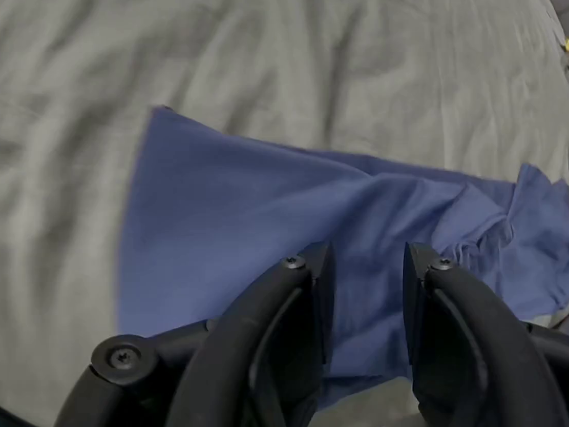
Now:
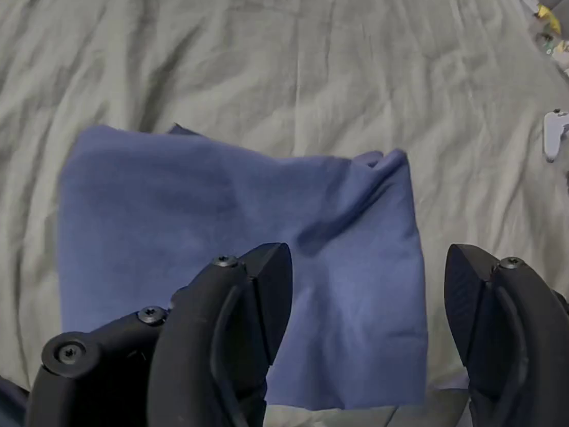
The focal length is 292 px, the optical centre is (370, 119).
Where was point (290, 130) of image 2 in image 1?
[440, 130]
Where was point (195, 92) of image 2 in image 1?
[367, 76]
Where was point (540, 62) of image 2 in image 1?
[567, 92]
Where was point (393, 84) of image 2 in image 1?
[492, 98]
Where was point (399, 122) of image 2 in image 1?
[499, 134]
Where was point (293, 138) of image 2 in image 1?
[442, 138]
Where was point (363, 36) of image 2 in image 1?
[472, 49]
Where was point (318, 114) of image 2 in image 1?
[455, 116]
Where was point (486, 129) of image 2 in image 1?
[540, 148]
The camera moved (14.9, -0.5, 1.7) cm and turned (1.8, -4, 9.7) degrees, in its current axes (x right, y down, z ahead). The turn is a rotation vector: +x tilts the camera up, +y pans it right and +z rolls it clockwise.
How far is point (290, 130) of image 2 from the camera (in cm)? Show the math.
Same point in image 1: (440, 130)
Lens distortion: small
With the camera's turn undone = (440, 130) rotated by (-1.8, 4, -9.7) degrees = (464, 126)
Parallax in x = 464 − 290 = 174 px
Pixels from centre = 464 − 370 = 94 px
Depth = (focal length × move right − pixels from centre × move ahead) ÷ parallax = (292 × 14.9 − 94 × 1.7) ÷ 174 = (4350.8 − 159.8) ÷ 174 = 4191 ÷ 174 = 24.1 cm
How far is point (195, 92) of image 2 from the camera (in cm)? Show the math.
Same point in image 1: (367, 76)
Lens distortion: too large to triangulate
Depth ≈ 20.5 cm
